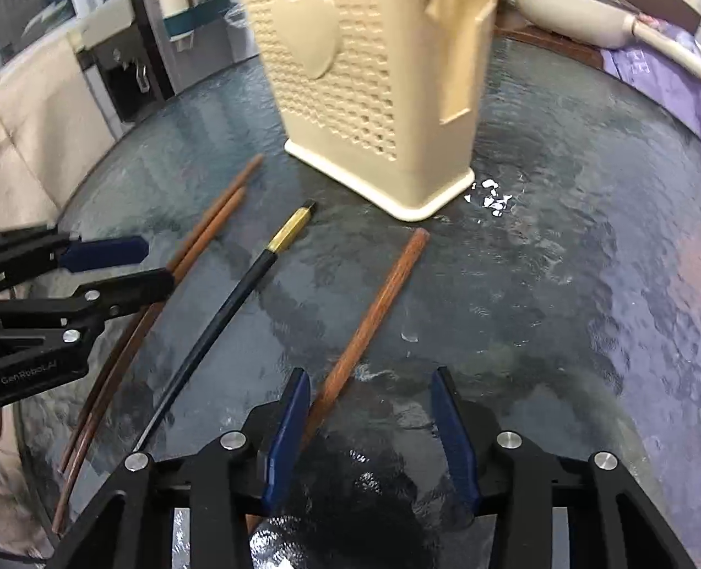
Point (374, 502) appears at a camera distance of 10.9 cm.
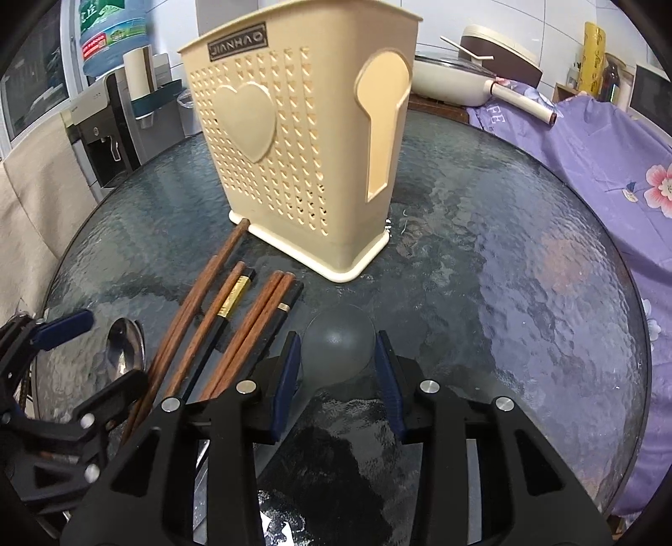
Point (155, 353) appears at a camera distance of 13.4 cm.
